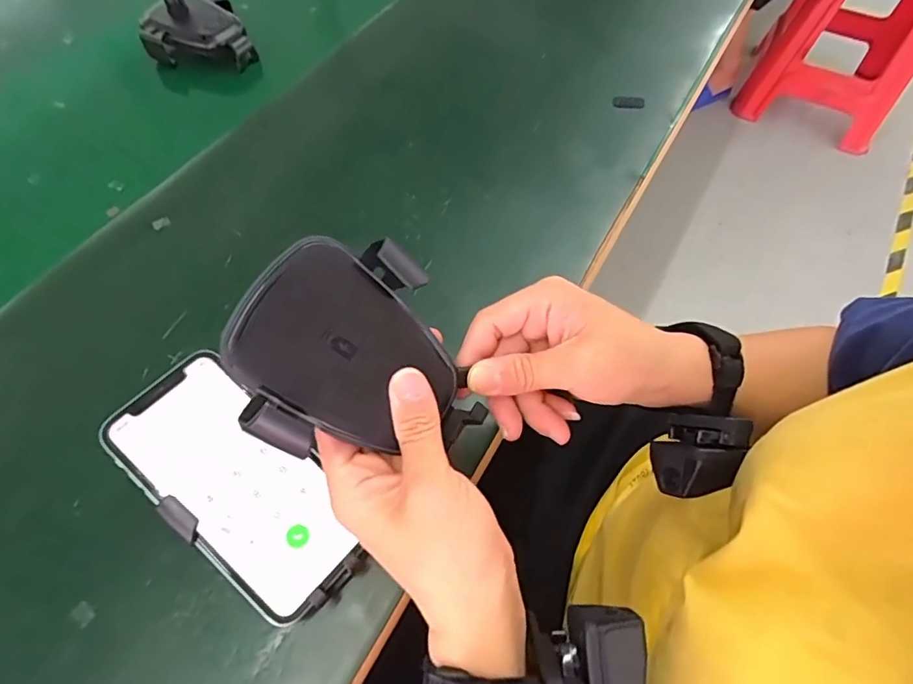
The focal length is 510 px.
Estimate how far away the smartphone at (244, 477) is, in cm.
28.4
